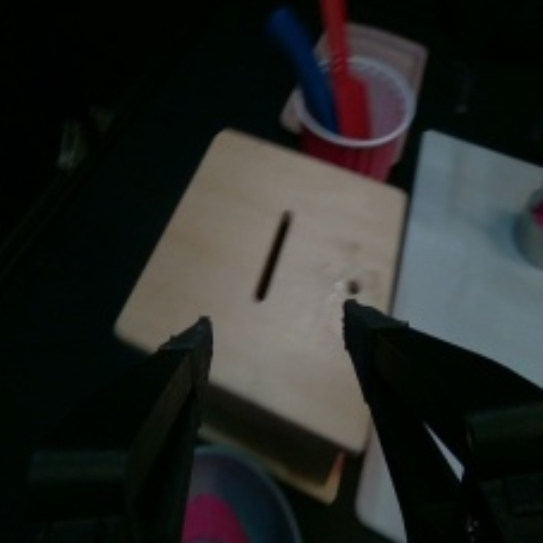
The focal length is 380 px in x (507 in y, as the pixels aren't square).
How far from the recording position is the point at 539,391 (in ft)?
0.253

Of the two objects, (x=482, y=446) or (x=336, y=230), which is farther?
(x=336, y=230)

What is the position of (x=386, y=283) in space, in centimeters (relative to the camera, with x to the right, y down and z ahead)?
(8.0, 0.6, 26.2)

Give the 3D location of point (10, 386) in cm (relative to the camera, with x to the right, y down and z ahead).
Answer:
(-21.3, 7.0, 30.2)

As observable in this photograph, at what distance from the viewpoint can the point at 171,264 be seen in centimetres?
26.5

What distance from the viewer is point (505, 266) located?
35.2 cm

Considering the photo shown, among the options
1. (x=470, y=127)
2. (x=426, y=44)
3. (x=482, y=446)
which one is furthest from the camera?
(x=426, y=44)

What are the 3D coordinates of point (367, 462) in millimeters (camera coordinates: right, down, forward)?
(71, 107, 279)

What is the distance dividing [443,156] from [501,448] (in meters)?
0.391

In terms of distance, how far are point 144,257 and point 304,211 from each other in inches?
6.59

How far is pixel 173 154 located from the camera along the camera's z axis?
42.3 centimetres

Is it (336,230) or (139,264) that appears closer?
(336,230)

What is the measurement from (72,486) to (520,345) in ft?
1.161

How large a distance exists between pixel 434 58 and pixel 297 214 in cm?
34.8

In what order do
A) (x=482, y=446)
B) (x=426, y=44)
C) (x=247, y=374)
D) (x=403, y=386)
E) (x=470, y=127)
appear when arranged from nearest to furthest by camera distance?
(x=482, y=446) → (x=403, y=386) → (x=247, y=374) → (x=470, y=127) → (x=426, y=44)

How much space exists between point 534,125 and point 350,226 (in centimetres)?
32.4

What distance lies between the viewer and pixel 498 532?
66mm

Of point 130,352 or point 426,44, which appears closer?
point 130,352

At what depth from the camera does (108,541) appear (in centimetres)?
6.8

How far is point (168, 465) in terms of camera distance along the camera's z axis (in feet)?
0.360

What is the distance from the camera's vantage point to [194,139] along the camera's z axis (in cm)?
43.3

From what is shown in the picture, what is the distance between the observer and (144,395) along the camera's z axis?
0.088 m
